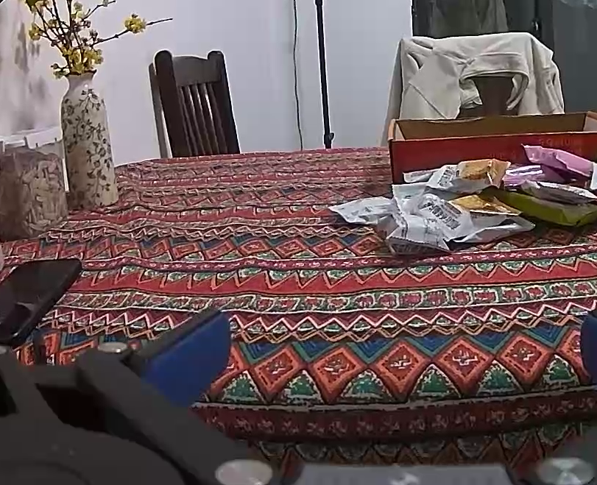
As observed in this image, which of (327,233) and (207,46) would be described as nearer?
(327,233)

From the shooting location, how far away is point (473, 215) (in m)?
0.481

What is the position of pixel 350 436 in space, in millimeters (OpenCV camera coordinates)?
(25, 109, 296)

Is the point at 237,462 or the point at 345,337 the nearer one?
the point at 237,462

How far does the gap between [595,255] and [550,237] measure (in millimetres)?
61

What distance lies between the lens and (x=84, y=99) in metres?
0.717

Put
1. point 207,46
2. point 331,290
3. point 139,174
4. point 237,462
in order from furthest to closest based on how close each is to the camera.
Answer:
point 207,46
point 139,174
point 331,290
point 237,462

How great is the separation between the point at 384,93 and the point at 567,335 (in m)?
1.982

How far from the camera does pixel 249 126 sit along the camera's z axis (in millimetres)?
1764

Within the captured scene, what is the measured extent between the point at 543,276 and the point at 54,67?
0.677 metres

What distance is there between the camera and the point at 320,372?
1.024ft

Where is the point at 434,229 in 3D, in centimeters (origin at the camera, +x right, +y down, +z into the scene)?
(11.7, -1.1, 46.7)

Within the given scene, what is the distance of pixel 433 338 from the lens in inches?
13.00

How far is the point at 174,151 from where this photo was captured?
1.226 metres

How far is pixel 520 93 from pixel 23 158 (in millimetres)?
1392

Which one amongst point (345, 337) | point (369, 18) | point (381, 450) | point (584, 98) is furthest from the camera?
point (584, 98)

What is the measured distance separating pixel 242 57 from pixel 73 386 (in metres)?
1.729

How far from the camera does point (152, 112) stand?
1.186m

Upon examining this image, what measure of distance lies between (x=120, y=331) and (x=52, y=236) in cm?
31.3

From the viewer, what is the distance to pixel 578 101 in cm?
251.9

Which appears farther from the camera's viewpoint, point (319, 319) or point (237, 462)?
point (319, 319)

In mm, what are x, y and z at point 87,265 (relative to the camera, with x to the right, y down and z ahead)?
(-215, 27, 530)

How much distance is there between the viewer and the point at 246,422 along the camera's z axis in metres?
0.306
